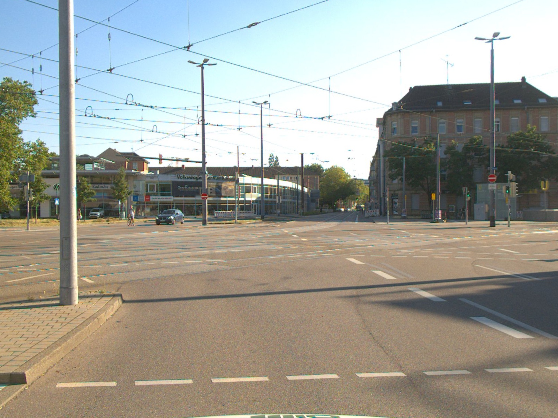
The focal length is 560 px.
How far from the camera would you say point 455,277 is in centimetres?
1351

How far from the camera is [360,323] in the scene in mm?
8125

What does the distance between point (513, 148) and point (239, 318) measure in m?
73.7

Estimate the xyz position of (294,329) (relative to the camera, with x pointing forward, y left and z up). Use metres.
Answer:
(7.47, -0.21, -1.52)

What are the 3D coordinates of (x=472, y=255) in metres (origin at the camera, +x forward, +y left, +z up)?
(19.33, -6.56, -1.49)

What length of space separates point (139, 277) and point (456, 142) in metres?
69.8

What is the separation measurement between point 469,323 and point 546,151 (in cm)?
7545

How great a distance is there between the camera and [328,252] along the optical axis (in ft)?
64.4

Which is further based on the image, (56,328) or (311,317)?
(311,317)

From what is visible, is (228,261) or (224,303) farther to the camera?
(228,261)

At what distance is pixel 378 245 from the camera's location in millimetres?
22608

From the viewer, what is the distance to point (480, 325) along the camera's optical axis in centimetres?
796

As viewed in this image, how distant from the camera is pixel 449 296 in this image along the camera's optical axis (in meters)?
10.8

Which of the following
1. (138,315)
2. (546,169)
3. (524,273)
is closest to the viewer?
(138,315)

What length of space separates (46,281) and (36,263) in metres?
4.47

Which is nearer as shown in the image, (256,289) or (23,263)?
(256,289)

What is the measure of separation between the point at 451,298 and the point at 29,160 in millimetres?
67110

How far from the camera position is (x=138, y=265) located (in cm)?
1531

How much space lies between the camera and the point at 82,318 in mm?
7265

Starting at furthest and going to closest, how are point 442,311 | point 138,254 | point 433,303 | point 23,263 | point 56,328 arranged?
point 138,254
point 23,263
point 433,303
point 442,311
point 56,328

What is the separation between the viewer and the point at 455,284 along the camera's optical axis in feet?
40.4

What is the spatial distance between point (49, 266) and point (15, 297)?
5578 mm

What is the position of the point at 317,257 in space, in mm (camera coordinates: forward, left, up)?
(17545, -1199, -1429)
